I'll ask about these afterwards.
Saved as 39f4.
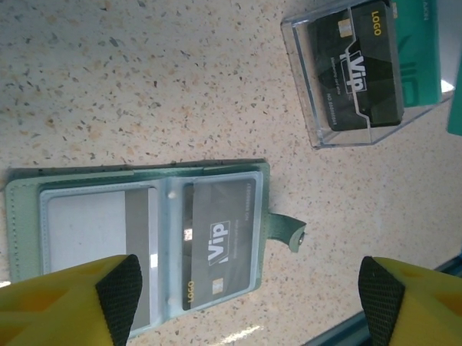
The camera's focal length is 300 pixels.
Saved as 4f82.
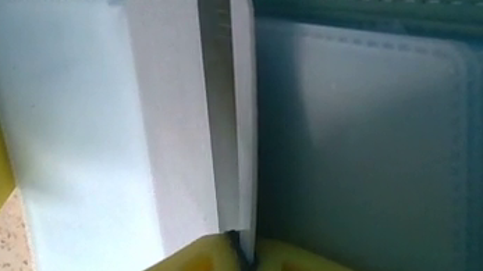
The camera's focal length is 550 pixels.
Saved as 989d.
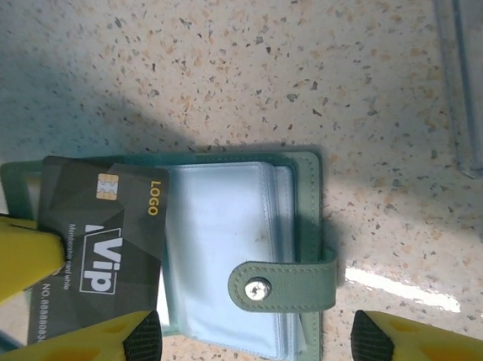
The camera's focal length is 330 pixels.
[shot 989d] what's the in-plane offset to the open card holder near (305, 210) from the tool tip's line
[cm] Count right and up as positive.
+2.1, +0.9
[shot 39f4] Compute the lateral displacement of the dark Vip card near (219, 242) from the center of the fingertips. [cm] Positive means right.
-2.1
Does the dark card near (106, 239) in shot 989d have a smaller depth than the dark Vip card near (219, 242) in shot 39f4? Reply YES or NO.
YES
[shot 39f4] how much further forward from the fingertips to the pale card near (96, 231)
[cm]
5.3
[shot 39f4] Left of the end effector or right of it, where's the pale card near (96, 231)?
left
